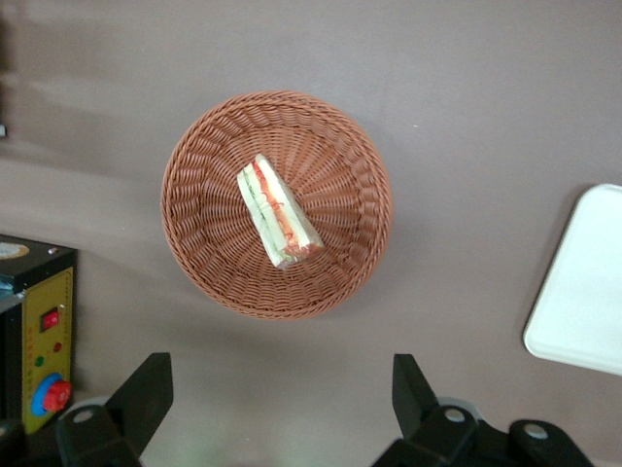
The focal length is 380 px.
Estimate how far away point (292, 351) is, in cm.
58.8
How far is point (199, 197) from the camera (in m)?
0.52
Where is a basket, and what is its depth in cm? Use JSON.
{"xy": [209, 244], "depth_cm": 53.4}
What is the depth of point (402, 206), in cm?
52.5
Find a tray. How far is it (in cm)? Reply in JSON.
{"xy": [583, 293], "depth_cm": 54.4}
